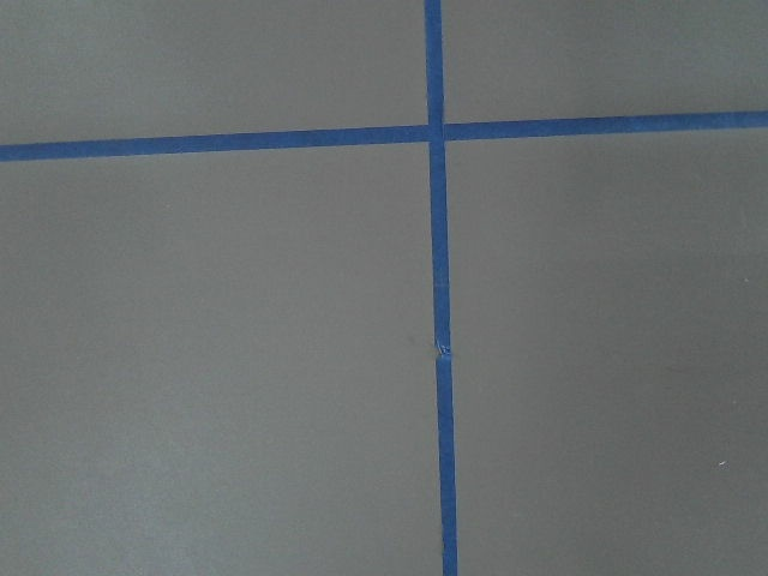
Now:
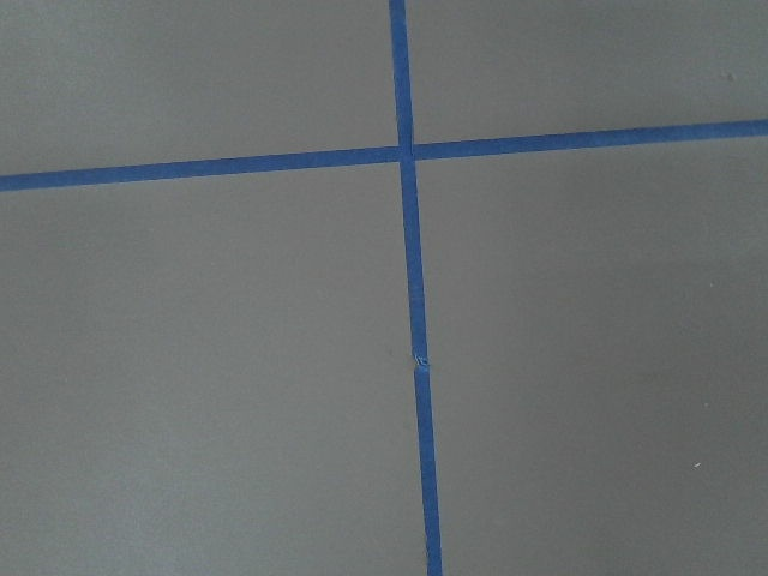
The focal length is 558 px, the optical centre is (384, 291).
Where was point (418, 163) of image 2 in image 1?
[447, 144]
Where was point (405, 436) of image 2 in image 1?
[424, 425]
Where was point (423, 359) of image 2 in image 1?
[445, 348]
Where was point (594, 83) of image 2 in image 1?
[635, 65]
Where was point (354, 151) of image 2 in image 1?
[381, 130]
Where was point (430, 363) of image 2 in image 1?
[452, 352]
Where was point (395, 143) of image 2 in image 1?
[425, 122]
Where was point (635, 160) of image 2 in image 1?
[674, 147]
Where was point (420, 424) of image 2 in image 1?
[440, 414]
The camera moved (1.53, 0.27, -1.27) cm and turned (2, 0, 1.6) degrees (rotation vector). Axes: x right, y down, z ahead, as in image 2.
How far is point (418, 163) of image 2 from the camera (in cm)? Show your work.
Match in image 1: (447, 144)
Lens distortion: small
Corrected for the turn = (447, 144) rotated by (-2, 0, -1.6) degrees = (443, 163)
Shift in x = 443 - 418 = 25 px
Pixels from centre = 443 - 384 = 59 px
Depth = (focal length * move right - pixels from centre * move ahead) / shift = (558 * 1.53 - 59 * (-1.27)) / 25 = (853.74 - (-74.93)) / 25 = 928.67 / 25 = 37.1 cm
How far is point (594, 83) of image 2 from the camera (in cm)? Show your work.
Match in image 1: (635, 65)
Lens distortion: small
Corrected for the turn = (635, 65) rotated by (-2, 0, -1.6) degrees = (626, 81)
Shift in x = 626 - 594 = 32 px
Pixels from centre = 626 - 384 = 242 px
Depth = (focal length * move right - pixels from centre * move ahead) / shift = (558 * 1.53 - 242 * (-1.27)) / 32 = (853.74 - (-307.34)) / 32 = 1161.08 / 32 = 36.3 cm
